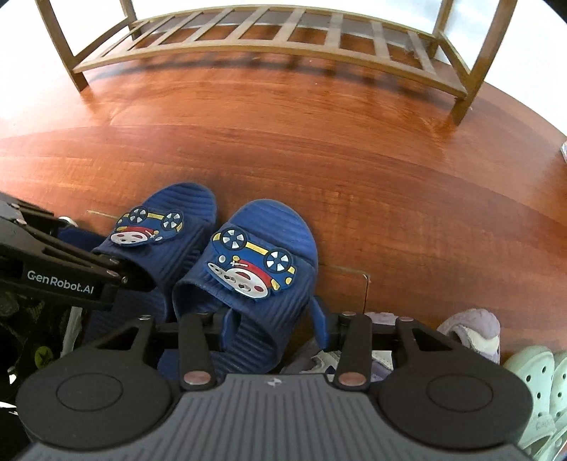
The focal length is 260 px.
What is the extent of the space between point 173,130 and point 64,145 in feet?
0.668

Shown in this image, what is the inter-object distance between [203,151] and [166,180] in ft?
0.165

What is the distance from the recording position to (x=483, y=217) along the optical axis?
0.747 ft

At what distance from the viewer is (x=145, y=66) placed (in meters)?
0.366

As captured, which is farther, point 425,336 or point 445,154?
point 445,154

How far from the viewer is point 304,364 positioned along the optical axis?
0.471ft

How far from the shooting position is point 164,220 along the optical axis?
191 millimetres

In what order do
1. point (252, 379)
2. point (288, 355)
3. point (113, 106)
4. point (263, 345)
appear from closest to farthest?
point (252, 379), point (263, 345), point (288, 355), point (113, 106)

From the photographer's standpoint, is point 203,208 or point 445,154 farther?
point 445,154

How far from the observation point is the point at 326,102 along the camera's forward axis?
11.62 inches

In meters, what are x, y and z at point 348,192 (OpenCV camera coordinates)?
(0.068, -0.046, 0.238)

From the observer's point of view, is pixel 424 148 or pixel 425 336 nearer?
pixel 425 336

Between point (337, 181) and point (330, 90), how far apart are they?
0.512 feet

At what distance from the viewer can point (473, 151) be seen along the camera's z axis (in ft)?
0.878

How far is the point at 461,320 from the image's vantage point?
0.515ft

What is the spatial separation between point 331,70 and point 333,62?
0.029 m

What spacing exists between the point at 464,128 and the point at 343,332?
1.211 ft

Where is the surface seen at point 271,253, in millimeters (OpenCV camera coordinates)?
(-2, 7, 154)

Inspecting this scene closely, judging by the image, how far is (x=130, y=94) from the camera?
1.076ft

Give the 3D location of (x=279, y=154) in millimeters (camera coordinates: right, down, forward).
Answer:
(4, -88, 258)

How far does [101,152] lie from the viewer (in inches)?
10.92

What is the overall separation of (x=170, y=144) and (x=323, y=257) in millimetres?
208

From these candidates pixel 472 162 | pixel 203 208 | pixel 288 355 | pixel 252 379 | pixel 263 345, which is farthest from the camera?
pixel 472 162
